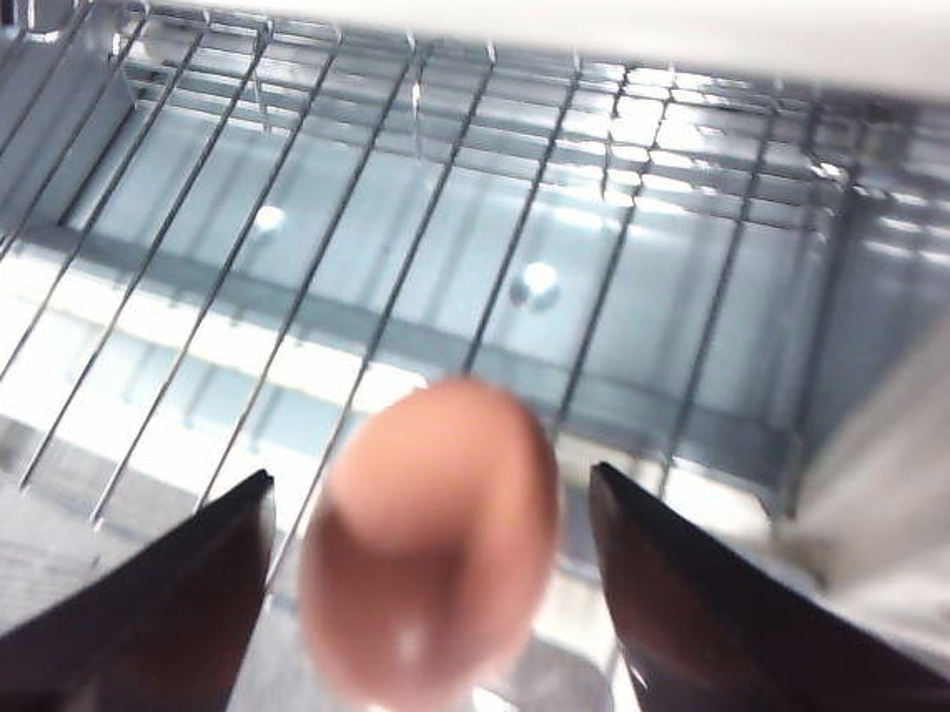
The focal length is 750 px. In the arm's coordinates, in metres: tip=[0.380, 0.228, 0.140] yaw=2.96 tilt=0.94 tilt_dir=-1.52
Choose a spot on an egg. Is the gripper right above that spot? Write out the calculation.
Egg: pixel (435, 536)
Where the gripper would land: (436, 490)
Error right in the picture ≈ 0.002 m
Error up in the picture ≈ -0.010 m
Picture right, in the arm's axes = (cos(yaw), sin(yaw)) = (cos(2.96), sin(2.96)) = (-0.984, 0.181)
Picture up, in the arm's axes = (-sin(yaw), cos(yaw)) = (-0.181, -0.984)
Move = error right × picture right + error up × picture up = 0.002 × (-0.984, 0.181) + (-0.010) × (-0.181, -0.984) = (0.000, 0.010) m
Target = tip + move = (0.380, 0.228) + (0.000, 0.010) = (0.380, 0.238) m
Distance to move = √(0.000² + 0.010²) = 0.010 m
Lined up (within 0.02 m)? 0.010 < 0.02, so yes
